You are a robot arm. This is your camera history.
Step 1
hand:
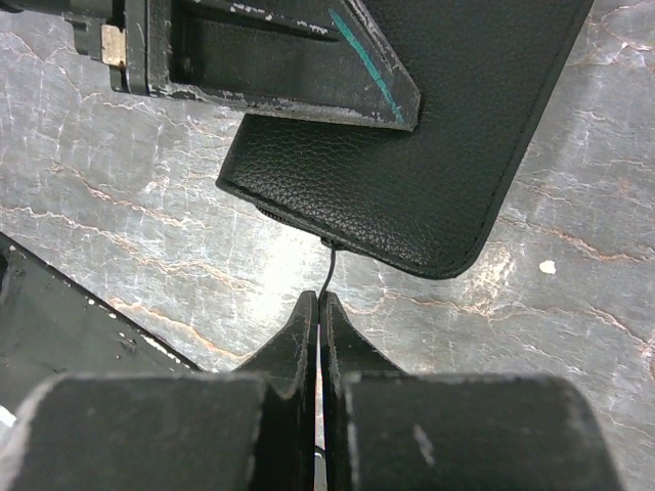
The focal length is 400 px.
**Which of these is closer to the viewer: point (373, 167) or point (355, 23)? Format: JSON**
{"estimate": "point (355, 23)"}

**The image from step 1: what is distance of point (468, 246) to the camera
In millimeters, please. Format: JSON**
{"estimate_mm": 131}

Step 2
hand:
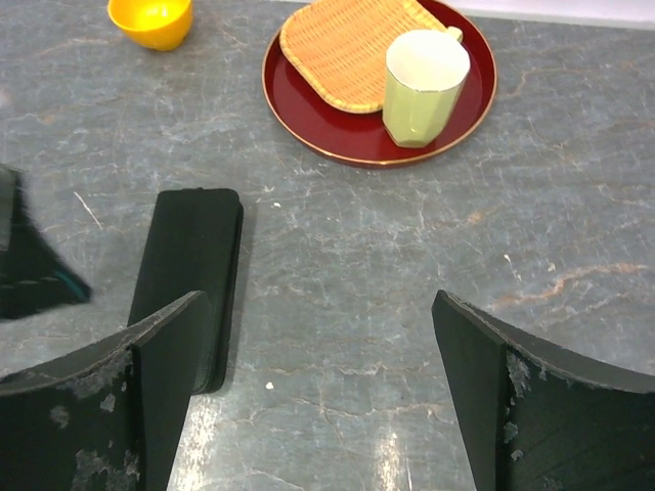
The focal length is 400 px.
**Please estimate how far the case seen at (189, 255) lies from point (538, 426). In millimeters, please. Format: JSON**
{"estimate_mm": 406}

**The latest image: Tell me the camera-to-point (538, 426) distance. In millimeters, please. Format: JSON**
{"estimate_mm": 79}

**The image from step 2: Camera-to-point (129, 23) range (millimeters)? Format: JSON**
{"estimate_mm": 551}

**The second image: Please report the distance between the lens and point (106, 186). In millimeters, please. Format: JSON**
{"estimate_mm": 494}

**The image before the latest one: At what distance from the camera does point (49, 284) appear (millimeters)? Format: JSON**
{"estimate_mm": 273}

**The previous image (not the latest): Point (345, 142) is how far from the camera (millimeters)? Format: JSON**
{"estimate_mm": 142}

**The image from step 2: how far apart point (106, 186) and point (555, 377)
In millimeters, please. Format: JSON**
{"estimate_mm": 535}

